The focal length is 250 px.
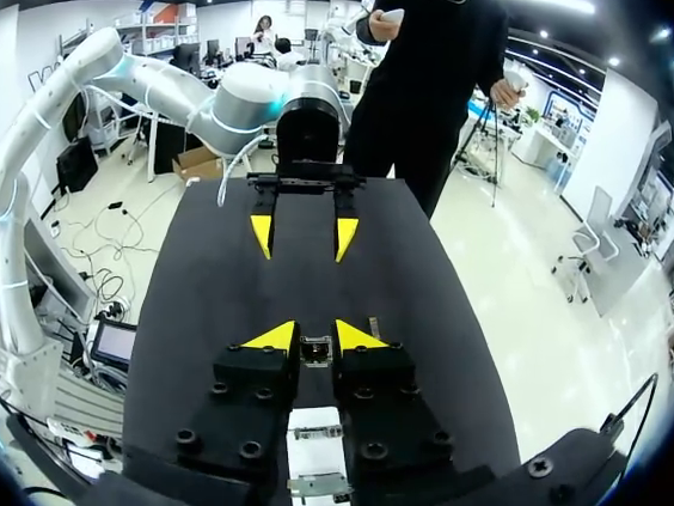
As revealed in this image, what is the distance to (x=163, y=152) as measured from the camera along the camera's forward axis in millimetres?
1781

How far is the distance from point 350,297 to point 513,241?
214.9 centimetres

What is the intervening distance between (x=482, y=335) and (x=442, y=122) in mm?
668

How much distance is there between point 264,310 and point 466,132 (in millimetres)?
2554

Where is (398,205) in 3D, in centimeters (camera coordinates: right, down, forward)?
(17.0, -13.0, 67.4)

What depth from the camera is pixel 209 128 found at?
1.076 ft

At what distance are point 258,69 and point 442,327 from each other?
55.5cm

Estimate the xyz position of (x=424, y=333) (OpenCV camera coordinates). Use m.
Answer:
(0.163, 0.150, 0.434)

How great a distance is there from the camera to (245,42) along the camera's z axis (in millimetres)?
2375

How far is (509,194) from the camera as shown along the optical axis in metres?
2.476

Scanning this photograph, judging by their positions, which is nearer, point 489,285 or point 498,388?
point 498,388

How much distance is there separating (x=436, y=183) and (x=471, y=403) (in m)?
0.804

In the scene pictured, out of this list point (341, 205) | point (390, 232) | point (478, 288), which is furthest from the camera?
point (478, 288)

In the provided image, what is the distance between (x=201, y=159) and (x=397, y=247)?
1.952m

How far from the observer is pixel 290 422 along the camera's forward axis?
0.308 metres

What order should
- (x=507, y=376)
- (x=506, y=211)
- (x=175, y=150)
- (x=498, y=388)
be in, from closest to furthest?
(x=498, y=388), (x=507, y=376), (x=175, y=150), (x=506, y=211)

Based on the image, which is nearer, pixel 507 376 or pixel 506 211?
pixel 507 376

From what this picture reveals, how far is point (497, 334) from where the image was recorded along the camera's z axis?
1302 millimetres

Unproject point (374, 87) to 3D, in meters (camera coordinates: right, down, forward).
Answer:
(0.136, -0.556, 0.721)

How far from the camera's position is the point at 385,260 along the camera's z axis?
542 mm

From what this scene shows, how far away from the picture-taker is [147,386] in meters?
0.294

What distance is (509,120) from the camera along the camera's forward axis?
6.823ft

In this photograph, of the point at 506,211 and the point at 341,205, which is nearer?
the point at 341,205
